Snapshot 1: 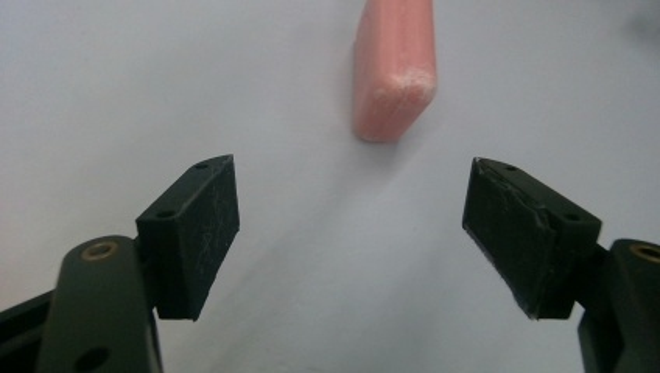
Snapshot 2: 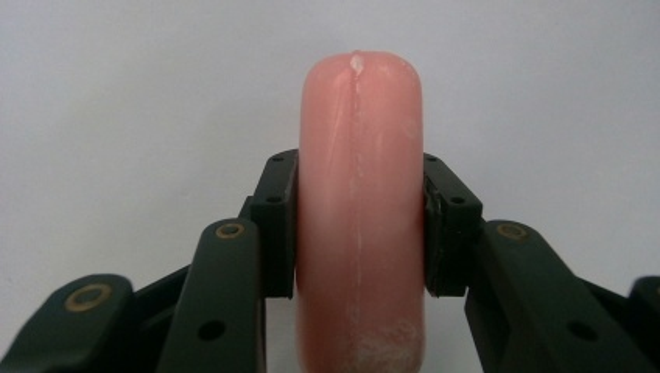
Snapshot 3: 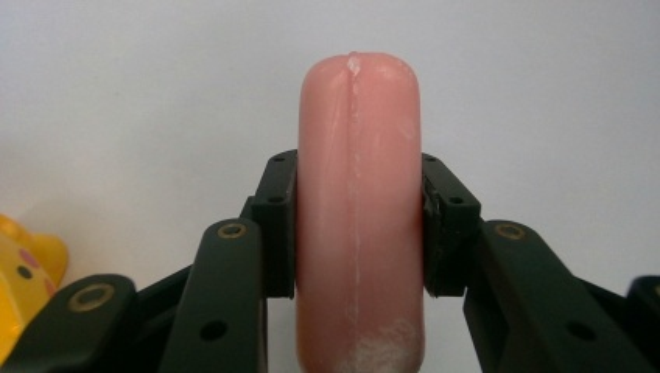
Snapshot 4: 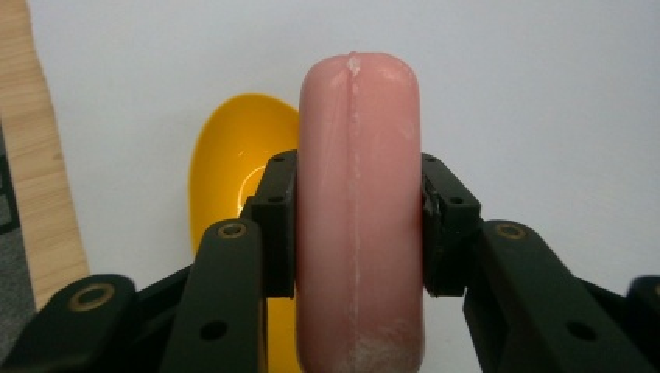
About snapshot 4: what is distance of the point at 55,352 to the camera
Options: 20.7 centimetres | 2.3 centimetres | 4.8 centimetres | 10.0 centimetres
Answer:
4.8 centimetres
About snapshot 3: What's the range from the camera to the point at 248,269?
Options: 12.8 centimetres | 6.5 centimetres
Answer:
6.5 centimetres
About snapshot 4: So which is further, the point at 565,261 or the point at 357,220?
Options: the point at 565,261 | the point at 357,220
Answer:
the point at 565,261
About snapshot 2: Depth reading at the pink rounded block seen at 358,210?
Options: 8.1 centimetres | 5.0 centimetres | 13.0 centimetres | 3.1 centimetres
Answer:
8.1 centimetres
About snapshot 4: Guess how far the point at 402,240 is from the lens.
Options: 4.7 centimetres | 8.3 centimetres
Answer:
8.3 centimetres
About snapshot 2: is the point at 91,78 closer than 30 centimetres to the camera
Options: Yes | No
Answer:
Yes
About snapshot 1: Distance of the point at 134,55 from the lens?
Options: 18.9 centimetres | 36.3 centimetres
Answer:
18.9 centimetres
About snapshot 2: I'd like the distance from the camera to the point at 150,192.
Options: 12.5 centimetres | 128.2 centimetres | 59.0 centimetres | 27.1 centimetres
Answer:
12.5 centimetres
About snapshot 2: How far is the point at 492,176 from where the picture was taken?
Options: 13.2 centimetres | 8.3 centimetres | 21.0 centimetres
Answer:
13.2 centimetres
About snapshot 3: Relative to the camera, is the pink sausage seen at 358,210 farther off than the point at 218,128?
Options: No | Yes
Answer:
No
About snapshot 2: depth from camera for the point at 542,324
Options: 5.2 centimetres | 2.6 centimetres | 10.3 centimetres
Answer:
5.2 centimetres
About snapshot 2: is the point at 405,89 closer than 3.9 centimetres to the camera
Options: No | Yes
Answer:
No
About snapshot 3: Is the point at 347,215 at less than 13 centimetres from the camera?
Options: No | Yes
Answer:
Yes
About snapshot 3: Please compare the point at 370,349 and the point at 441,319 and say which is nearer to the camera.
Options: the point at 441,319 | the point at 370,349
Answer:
the point at 370,349
